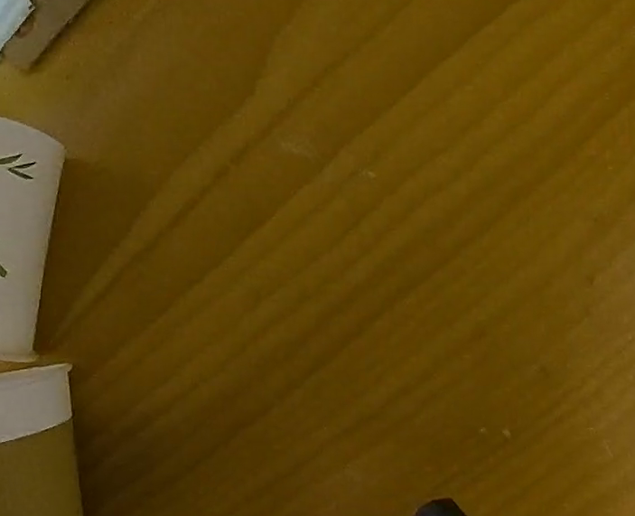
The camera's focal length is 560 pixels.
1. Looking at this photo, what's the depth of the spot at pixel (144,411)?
About 0.186 m from the camera.
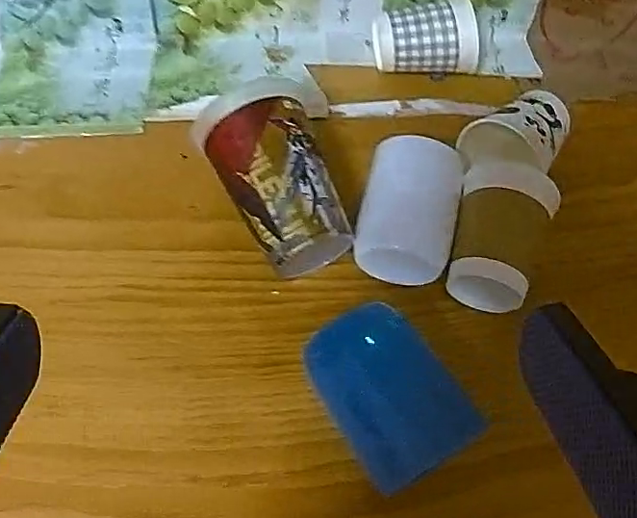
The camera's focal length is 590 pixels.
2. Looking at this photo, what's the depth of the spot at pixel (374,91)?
About 0.489 m from the camera.
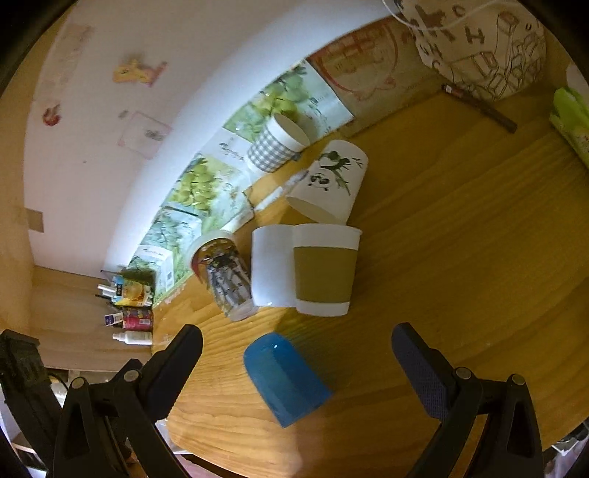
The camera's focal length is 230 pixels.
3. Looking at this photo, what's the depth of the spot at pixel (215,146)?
About 0.309 m from the camera.
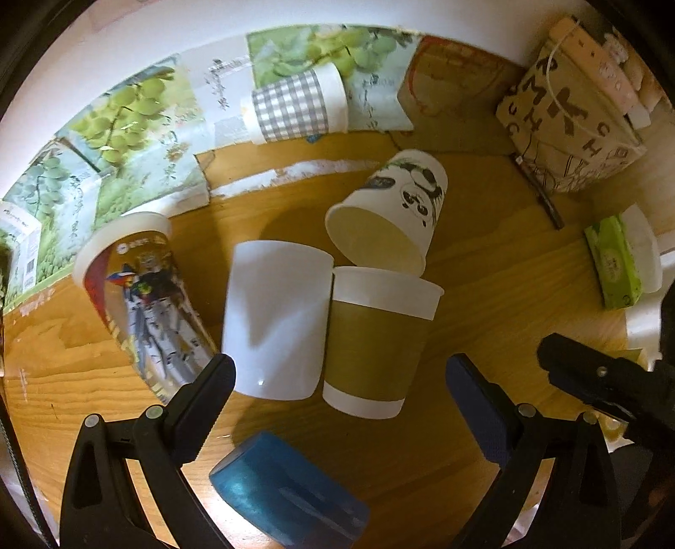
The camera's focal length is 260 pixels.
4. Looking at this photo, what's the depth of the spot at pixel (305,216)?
About 0.204 m from the camera.
